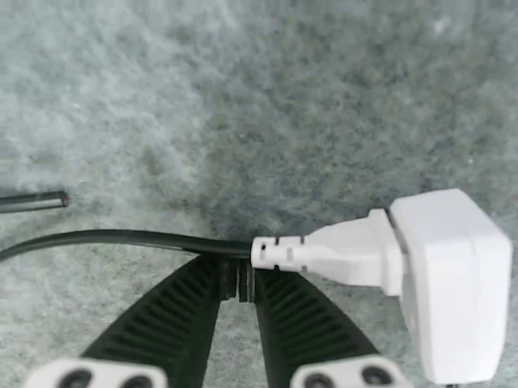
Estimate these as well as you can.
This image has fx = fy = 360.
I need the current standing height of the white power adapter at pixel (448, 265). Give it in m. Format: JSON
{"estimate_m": 0.030}
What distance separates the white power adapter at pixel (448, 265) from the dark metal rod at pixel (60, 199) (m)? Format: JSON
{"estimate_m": 0.108}
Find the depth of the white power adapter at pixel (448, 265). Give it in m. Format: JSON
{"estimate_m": 0.085}
